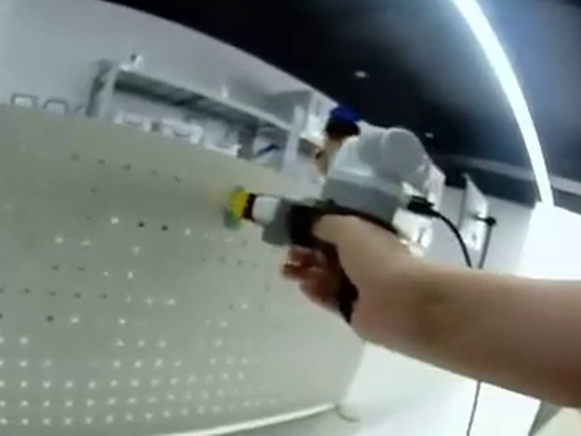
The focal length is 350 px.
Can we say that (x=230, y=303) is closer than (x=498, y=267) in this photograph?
Yes

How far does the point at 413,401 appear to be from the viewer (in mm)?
750

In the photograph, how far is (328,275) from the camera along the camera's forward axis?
30.3 cm

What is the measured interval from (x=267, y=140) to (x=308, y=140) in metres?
0.439

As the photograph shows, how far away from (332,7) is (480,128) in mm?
2299

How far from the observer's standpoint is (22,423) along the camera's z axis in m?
0.249

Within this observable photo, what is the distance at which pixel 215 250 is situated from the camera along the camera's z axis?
1.256ft

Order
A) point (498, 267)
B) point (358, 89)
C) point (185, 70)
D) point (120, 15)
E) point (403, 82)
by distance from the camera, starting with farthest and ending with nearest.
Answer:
1. point (498, 267)
2. point (358, 89)
3. point (403, 82)
4. point (185, 70)
5. point (120, 15)

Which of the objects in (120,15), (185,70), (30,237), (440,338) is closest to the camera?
(440,338)

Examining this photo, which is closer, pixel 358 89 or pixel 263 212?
pixel 263 212

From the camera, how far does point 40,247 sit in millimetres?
257

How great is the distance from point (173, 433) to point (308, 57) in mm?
3332

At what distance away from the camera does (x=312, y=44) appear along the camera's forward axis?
9.661 ft

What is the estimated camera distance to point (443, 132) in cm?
406.0

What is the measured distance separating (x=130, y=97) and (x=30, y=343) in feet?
8.569

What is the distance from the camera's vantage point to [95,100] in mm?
2165

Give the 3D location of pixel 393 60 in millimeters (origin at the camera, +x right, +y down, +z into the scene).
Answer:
(1001, -1472, 2967)

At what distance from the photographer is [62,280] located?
10.78 inches

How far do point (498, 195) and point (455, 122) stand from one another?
217.7 cm

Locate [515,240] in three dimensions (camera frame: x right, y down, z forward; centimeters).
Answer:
(354.4, 12.5, 474.1)

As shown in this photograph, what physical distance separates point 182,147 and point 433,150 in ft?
16.105

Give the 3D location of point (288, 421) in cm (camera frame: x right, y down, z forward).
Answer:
(0.9, 33.6, 52.5)

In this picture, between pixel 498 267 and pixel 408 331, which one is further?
pixel 498 267
